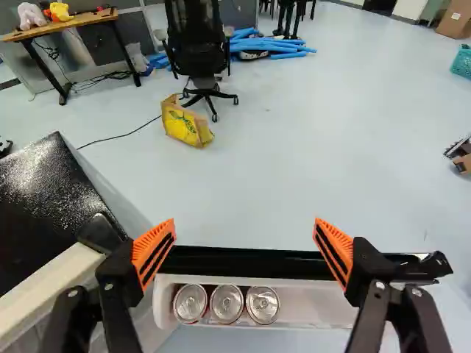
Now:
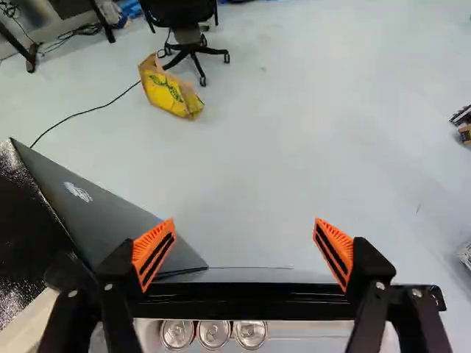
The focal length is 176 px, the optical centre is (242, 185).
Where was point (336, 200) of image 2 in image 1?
[341, 225]
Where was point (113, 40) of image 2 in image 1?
[139, 85]
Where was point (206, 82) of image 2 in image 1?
[217, 119]
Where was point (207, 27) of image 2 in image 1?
[220, 78]
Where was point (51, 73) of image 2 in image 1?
[81, 106]
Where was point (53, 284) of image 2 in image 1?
[85, 238]
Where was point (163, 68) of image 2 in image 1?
[182, 105]
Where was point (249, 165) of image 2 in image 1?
[254, 189]
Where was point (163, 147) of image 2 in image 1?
[174, 171]
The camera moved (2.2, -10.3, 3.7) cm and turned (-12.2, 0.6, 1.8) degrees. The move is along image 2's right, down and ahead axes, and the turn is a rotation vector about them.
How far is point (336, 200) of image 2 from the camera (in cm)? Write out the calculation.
In image 1: (341, 225)
Lens distortion: small
Corrected for the turn = (341, 225) rotated by (12.2, -0.6, -1.8) degrees = (337, 184)
Parallax in y = 184 - 200 = -16 px
Pixels from centre = 184 - 185 = -1 px
Depth = (focal length × move down - pixels from centre × move ahead) / parallax = (176 × (-10.3) - (-1) × 3.7) / (-16) = (-1812.8 - (-3.7)) / (-16) = -1809.1 / (-16) = 113.1 cm
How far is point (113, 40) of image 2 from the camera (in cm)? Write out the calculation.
In image 1: (139, 85)
Lens distortion: too large to triangulate
Depth ≈ 184.7 cm
